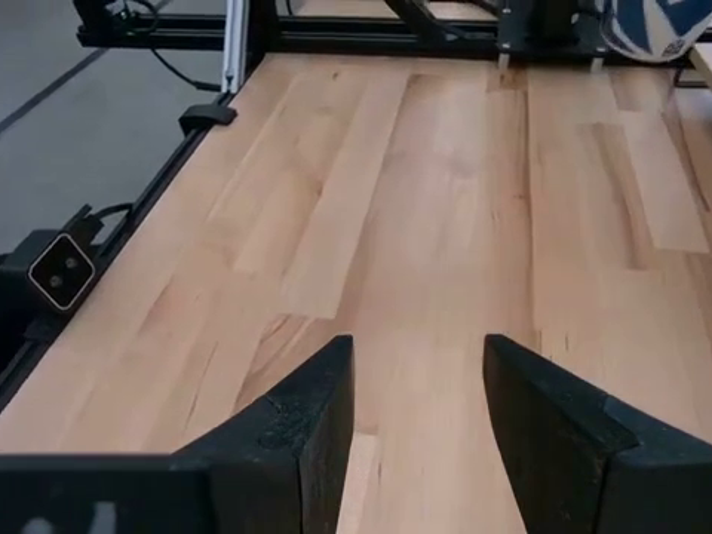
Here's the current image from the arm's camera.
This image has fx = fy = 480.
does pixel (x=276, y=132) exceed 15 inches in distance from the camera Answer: Yes
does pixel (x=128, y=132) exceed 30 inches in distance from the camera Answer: Yes
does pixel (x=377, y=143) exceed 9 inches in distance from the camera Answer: Yes
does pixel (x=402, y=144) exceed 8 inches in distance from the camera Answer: Yes
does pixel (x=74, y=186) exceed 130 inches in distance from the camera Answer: No
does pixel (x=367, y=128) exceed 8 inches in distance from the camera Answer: Yes
